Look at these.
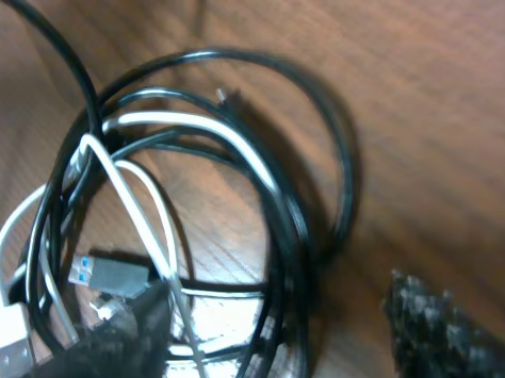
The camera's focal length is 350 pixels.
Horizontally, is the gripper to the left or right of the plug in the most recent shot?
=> right
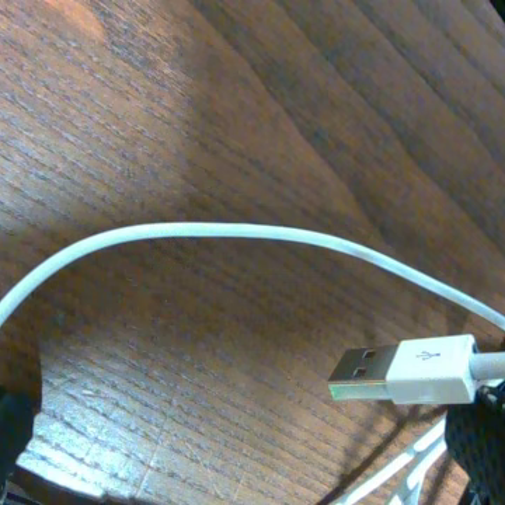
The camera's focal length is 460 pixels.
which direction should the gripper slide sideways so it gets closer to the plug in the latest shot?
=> right
